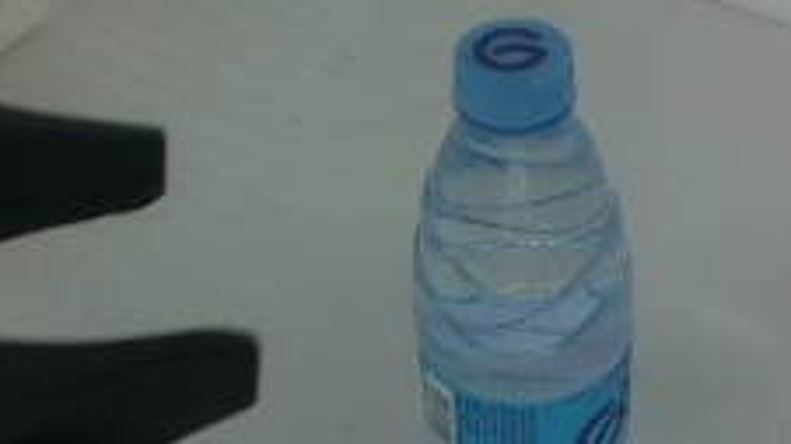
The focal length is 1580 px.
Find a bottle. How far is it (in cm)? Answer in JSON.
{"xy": [519, 228], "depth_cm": 42.8}
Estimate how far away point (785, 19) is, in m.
0.678
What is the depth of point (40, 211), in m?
0.391
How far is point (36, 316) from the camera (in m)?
0.586
